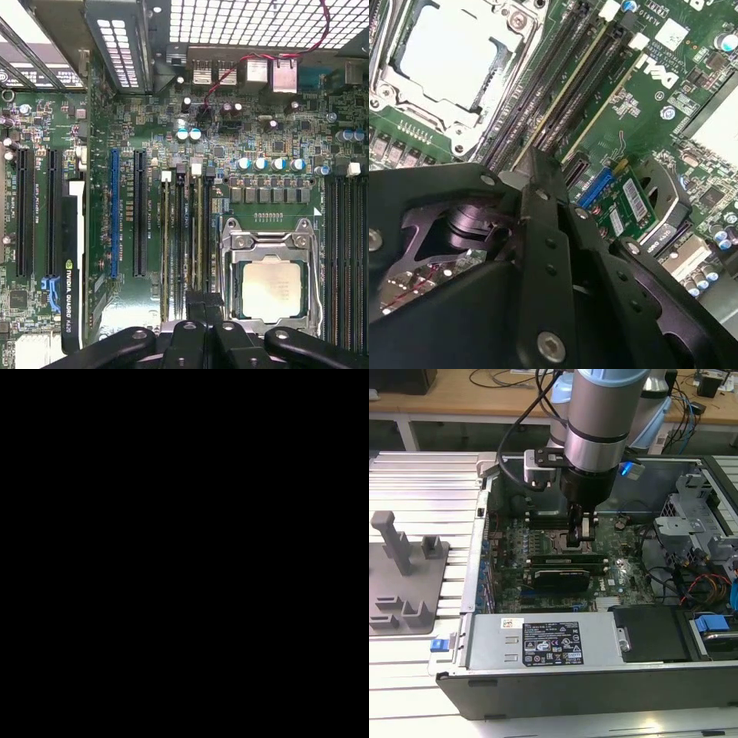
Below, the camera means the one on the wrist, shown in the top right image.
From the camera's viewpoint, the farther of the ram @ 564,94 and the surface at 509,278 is the ram @ 564,94.
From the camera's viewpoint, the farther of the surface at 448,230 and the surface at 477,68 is the surface at 477,68.
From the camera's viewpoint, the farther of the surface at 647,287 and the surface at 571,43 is the surface at 571,43.
